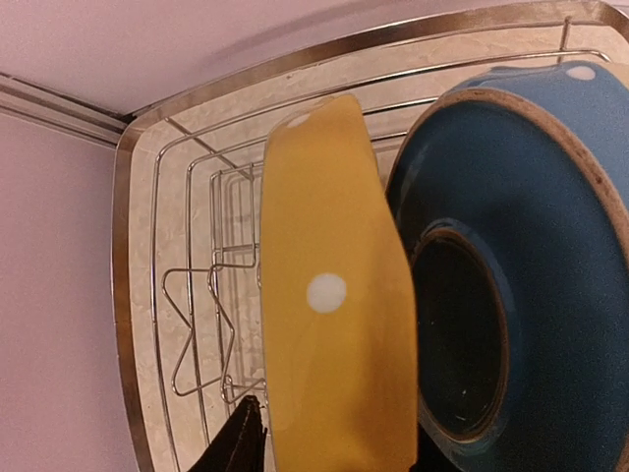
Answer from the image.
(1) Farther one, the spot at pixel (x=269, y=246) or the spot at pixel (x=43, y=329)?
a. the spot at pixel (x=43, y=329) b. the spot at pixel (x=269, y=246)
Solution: a
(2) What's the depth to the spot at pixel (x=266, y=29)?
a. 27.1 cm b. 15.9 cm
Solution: a
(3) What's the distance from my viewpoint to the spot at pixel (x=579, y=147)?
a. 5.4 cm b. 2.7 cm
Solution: a
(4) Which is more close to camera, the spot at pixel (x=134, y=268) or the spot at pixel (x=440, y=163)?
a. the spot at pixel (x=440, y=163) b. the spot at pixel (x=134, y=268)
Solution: a
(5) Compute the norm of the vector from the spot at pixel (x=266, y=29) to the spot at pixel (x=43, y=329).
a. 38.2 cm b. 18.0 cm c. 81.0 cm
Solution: a
